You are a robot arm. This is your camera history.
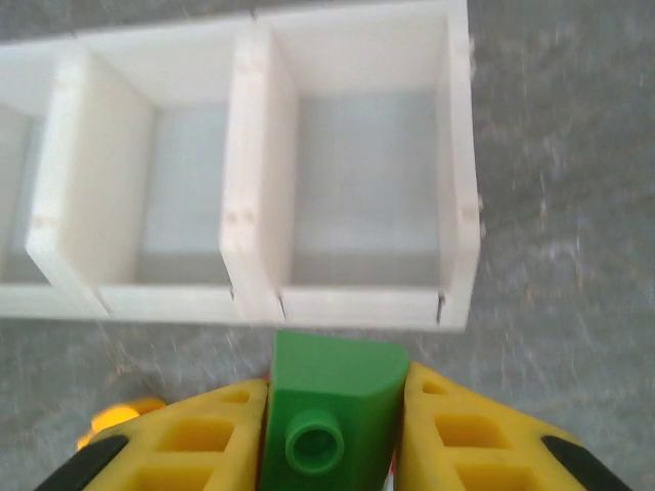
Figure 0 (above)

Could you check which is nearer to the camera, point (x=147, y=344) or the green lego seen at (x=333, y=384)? The green lego seen at (x=333, y=384)
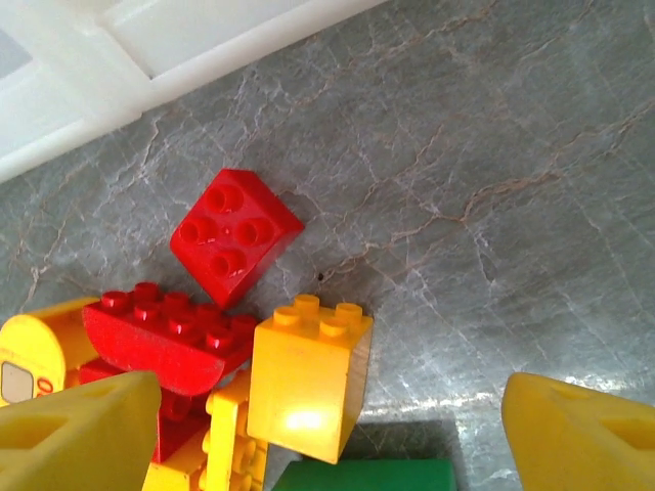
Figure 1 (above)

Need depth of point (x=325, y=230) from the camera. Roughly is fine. 15 cm
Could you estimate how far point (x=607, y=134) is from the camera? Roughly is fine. 12 cm
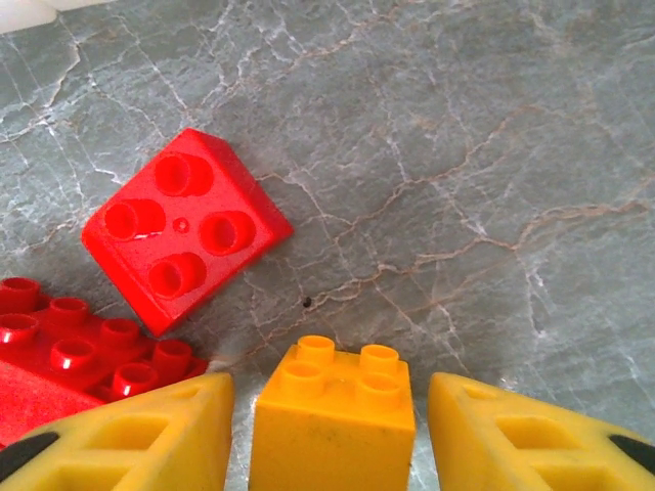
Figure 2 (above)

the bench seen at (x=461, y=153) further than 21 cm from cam No
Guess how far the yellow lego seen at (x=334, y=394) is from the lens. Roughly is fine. 8 cm
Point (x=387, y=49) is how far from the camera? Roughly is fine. 10 cm
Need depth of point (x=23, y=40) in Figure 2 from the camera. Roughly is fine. 11 cm
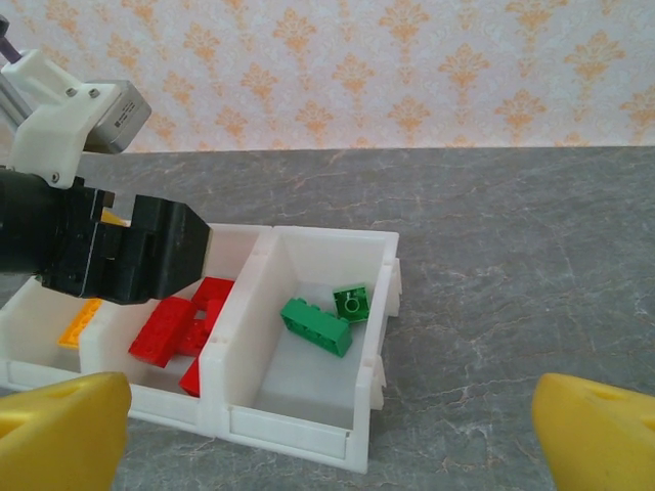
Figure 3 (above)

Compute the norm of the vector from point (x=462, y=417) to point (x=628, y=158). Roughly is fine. 38 cm
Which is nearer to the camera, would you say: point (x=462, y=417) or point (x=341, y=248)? Point (x=462, y=417)
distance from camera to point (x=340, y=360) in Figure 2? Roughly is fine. 10 cm
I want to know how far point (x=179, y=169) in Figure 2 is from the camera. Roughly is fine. 9 cm
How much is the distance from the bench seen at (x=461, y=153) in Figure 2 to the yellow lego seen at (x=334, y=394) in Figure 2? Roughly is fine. 6 cm
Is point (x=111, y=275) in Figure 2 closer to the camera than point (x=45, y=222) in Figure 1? Yes
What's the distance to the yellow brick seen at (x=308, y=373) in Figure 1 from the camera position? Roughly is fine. 12 cm
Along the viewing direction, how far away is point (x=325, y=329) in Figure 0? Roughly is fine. 27 cm
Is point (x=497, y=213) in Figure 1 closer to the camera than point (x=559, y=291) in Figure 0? Yes
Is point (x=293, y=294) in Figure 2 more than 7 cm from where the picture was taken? Yes
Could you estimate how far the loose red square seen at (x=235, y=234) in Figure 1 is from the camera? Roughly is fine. 14 cm
